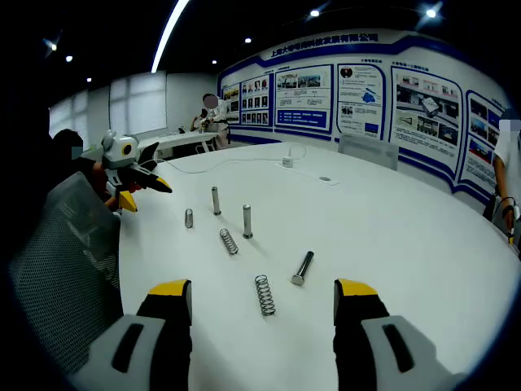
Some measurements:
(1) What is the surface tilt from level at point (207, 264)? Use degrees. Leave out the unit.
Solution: 0
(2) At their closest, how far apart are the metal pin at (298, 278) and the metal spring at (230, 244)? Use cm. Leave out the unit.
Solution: 9.0
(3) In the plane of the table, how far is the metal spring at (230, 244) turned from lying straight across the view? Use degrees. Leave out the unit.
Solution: 60
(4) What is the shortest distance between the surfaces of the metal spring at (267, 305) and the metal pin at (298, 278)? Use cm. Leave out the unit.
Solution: 3.0
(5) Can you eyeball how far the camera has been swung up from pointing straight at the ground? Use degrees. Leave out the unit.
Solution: 65
